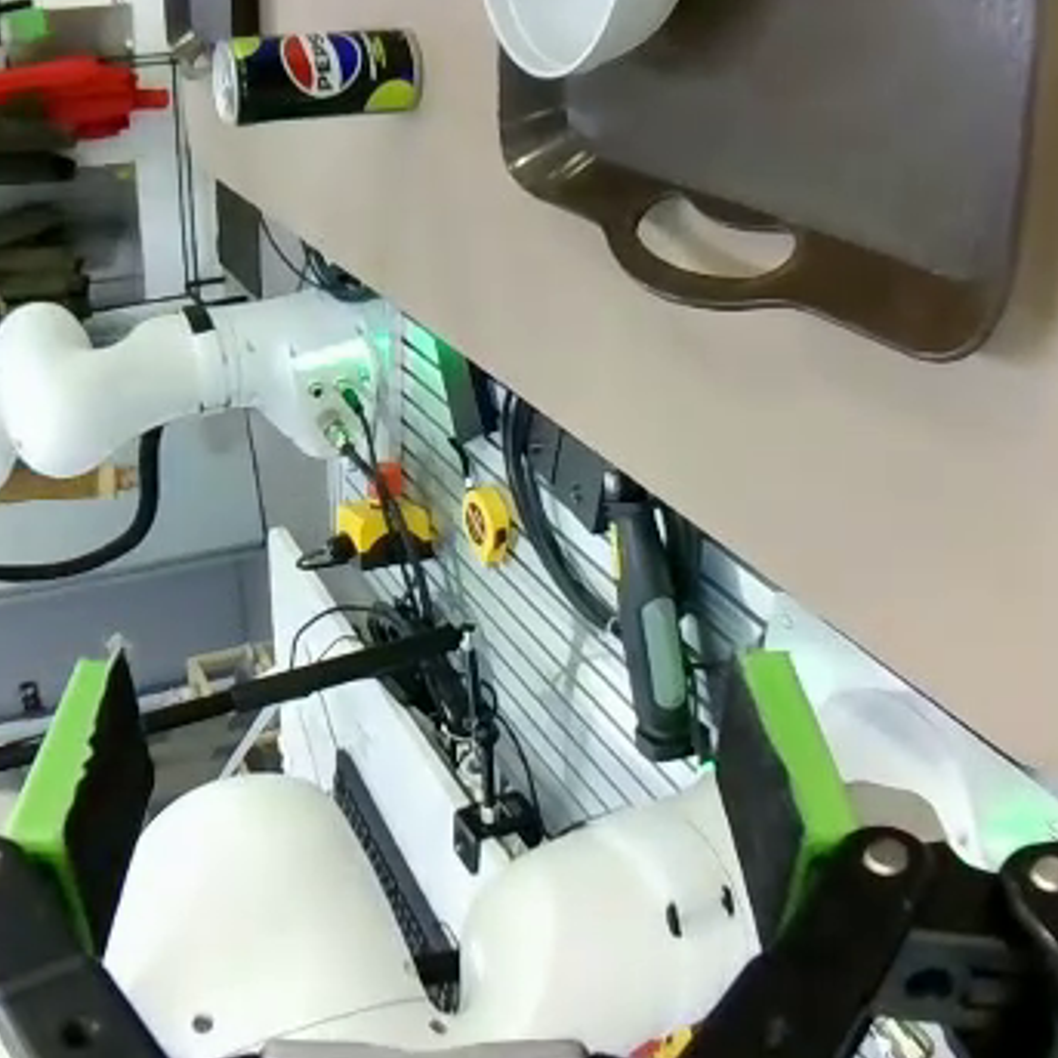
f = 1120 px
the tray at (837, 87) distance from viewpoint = 342mm.
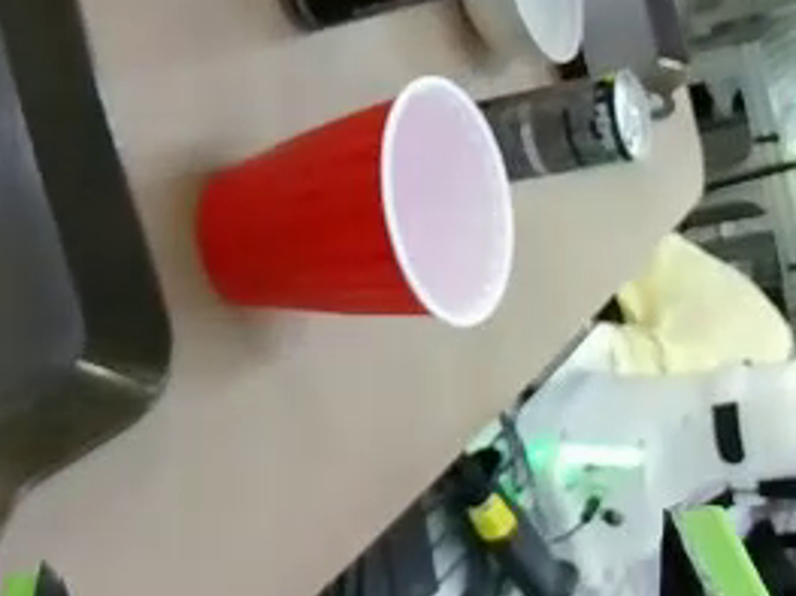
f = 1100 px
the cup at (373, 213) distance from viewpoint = 389mm.
